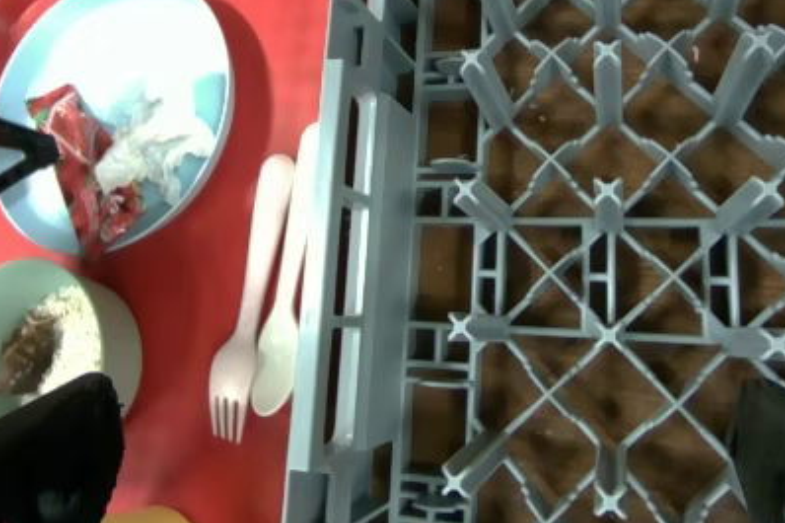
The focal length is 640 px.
Report the distance the rack at [630, 117] lies ahead of the fingertips along the gripper's heading. (in metres) Answer: 0.225
lateral delta fingertips to the rack at [630, 117]
(in metres) Count right as positive. Answer: 0.099
